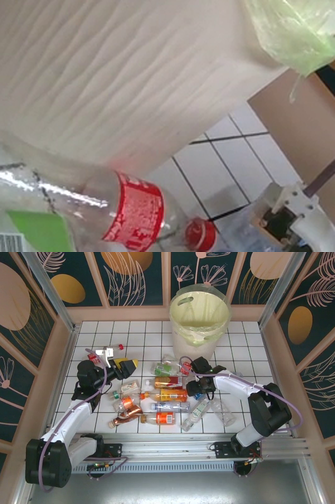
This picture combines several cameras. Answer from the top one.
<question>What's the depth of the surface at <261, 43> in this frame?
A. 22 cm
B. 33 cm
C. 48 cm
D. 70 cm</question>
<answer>B.</answer>
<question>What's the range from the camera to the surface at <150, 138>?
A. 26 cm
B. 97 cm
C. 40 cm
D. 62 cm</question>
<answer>C.</answer>
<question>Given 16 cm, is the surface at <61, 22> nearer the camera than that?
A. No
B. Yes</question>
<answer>A.</answer>
